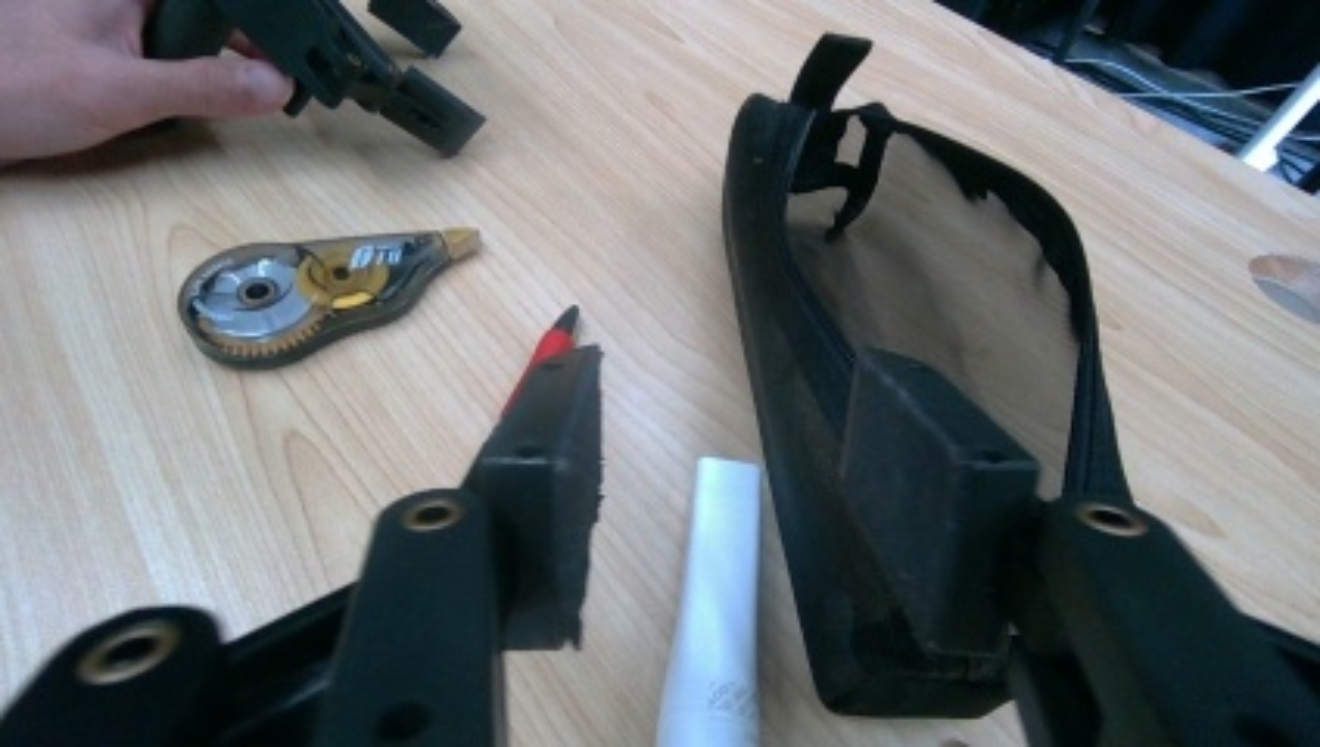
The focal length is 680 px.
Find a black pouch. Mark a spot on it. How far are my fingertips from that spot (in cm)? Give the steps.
Where the fingertips would meet: at (711, 424), depth ≈ 11.2 cm
Black pouch: at (910, 259), depth ≈ 29.2 cm
Forward = object depth − fingertip depth = 29.2 − 11.2 = 18.0 cm
Right of the fingertips ≈ 10.1 cm
Down from the fingertips ≈ -5.8 cm
Distance = √(forward² + right² + down²) = √(18.0² + 10.1² + (-5.8)²) = 21.4 cm
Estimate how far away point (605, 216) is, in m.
0.290
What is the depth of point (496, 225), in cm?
28.0
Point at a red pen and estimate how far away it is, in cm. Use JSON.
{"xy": [565, 325], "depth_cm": 24.0}
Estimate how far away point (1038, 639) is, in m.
0.071
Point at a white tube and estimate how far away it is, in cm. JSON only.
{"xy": [708, 708], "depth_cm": 16.1}
